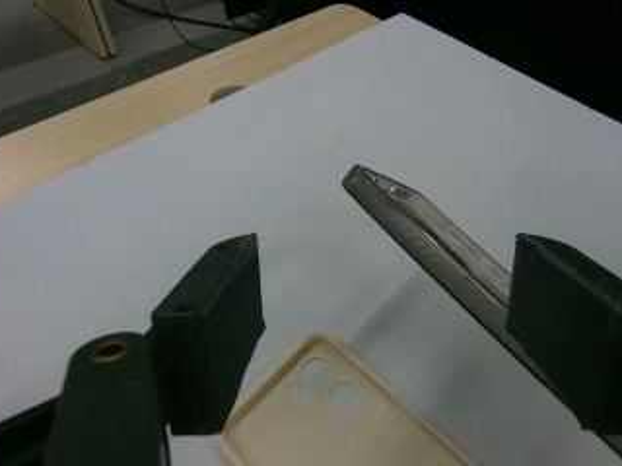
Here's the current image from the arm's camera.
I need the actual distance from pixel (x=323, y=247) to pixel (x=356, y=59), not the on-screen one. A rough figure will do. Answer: around 243 mm
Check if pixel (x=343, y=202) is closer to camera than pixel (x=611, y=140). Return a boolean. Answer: true
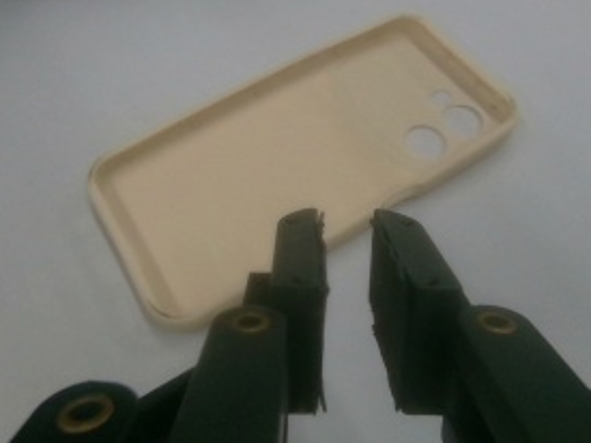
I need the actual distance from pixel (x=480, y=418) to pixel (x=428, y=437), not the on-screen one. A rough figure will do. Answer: around 97 mm
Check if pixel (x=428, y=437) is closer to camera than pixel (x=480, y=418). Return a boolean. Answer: false
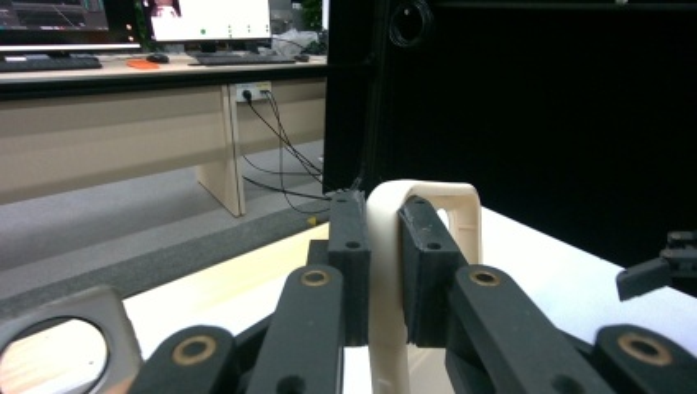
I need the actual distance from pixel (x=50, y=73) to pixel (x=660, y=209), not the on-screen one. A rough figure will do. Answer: around 1865 mm
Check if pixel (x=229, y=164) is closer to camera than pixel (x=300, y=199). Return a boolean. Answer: true
